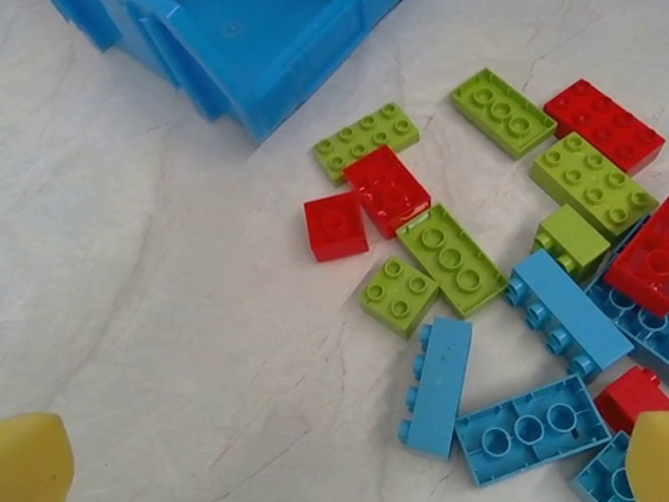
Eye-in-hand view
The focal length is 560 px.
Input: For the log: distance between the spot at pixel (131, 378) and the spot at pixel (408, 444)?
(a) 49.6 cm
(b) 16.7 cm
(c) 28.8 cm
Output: (b) 16.7 cm
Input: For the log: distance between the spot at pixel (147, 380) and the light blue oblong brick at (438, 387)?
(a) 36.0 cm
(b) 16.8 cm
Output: (b) 16.8 cm
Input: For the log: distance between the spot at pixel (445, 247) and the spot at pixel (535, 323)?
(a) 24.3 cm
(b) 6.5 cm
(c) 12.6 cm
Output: (b) 6.5 cm
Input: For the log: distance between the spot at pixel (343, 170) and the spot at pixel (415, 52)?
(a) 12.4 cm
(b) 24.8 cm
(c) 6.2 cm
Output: (a) 12.4 cm
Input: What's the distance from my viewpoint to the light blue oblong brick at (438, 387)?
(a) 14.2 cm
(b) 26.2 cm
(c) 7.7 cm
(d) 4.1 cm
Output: (b) 26.2 cm
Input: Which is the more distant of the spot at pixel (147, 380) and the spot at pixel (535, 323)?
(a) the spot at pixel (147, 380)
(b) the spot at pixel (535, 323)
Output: (a) the spot at pixel (147, 380)
